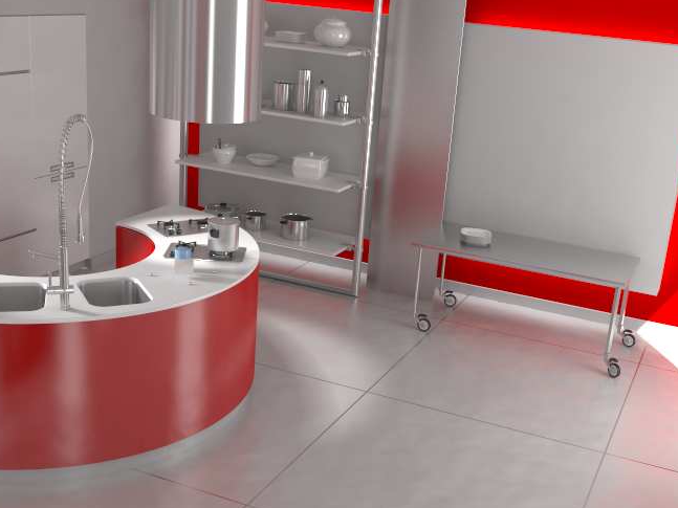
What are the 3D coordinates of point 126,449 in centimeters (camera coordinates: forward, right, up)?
(472, -108, -99)

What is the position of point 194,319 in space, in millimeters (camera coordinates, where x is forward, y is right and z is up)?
(4790, -741, -340)

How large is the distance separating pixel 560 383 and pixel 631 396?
47cm

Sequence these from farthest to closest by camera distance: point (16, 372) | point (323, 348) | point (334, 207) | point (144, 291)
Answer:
1. point (334, 207)
2. point (323, 348)
3. point (144, 291)
4. point (16, 372)

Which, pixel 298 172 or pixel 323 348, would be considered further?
pixel 298 172

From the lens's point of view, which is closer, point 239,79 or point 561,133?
point 239,79

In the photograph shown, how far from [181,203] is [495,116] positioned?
9.12ft

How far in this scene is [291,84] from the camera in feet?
23.8

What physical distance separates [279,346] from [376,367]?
718 mm

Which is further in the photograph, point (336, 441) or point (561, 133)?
point (561, 133)

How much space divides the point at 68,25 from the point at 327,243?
2540 millimetres

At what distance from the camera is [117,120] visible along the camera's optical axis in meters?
7.74

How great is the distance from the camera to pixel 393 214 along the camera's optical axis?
24.6 ft

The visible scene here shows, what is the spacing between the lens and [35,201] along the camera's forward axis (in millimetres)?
7022

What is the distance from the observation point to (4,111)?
21.6 feet

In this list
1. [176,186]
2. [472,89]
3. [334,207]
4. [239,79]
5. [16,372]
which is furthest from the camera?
[176,186]

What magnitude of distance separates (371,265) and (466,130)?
1382mm

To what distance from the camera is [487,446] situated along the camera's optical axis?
528cm

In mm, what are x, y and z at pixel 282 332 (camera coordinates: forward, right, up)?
(6710, -407, -568)

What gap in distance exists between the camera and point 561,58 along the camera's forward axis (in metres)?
6.72

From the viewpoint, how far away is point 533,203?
7064 mm

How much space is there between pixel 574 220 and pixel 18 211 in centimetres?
412

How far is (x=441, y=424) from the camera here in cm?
550
